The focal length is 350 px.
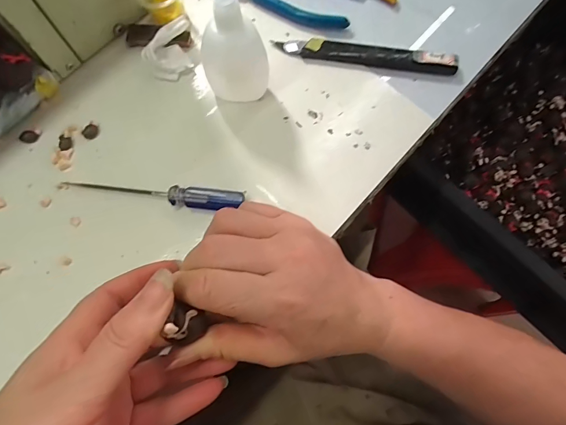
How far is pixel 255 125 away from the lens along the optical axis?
0.880ft

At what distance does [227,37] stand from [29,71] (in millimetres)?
152

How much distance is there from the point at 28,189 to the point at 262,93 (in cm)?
18.1

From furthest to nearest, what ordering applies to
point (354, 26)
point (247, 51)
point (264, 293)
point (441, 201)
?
point (441, 201) → point (354, 26) → point (247, 51) → point (264, 293)

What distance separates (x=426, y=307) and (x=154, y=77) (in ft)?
0.864

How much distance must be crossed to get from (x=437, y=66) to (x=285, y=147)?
13.6 centimetres

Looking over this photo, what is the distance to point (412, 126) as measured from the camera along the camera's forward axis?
26.8 cm

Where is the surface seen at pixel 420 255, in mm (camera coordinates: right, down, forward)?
(276, 86, 708)

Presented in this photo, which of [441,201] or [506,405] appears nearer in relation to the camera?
[506,405]

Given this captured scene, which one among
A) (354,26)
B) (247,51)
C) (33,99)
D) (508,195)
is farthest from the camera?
(508,195)

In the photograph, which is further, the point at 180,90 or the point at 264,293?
the point at 180,90

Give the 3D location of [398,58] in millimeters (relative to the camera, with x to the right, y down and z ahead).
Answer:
(91, -120, 277)

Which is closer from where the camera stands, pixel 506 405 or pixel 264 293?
pixel 264 293

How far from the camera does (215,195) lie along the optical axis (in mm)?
242

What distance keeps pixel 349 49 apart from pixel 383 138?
0.077 m

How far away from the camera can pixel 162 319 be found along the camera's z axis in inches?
6.48

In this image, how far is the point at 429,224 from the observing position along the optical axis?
550 mm

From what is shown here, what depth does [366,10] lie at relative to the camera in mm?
297

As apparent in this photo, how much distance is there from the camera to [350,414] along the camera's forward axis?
0.283m

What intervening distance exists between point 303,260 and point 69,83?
0.766 ft

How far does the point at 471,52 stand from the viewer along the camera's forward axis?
29.5cm

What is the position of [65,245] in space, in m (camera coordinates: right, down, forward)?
(-0.149, 0.023, 0.242)

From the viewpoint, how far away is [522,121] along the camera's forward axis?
22.54 inches
